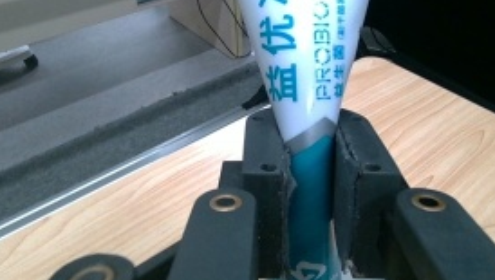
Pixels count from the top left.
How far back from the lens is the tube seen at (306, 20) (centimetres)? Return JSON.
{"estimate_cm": 8.4}

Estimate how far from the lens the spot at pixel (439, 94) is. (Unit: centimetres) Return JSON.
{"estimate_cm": 45.5}

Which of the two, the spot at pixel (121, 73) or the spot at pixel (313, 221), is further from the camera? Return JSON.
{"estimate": "spot at pixel (121, 73)"}

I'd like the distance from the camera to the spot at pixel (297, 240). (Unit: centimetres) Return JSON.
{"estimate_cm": 9.3}

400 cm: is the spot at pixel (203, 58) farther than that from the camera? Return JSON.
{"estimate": false}

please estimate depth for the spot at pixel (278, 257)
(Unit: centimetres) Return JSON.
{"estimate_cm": 8.2}

